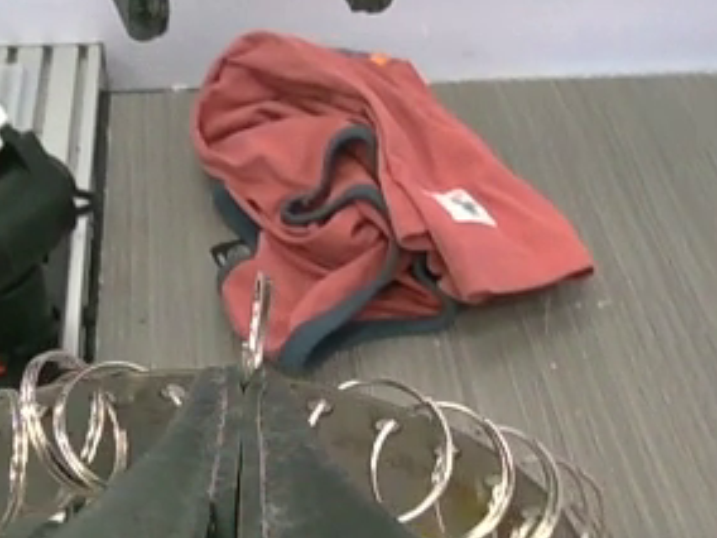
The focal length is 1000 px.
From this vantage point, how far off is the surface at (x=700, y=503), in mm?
Around 574 mm.
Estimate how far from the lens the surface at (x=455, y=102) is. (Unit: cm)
Around 81.0 cm.
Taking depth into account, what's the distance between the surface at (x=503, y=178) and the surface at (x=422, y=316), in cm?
Around 11.2 cm.
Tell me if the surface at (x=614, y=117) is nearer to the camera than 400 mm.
No.
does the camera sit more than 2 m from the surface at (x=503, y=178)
No.
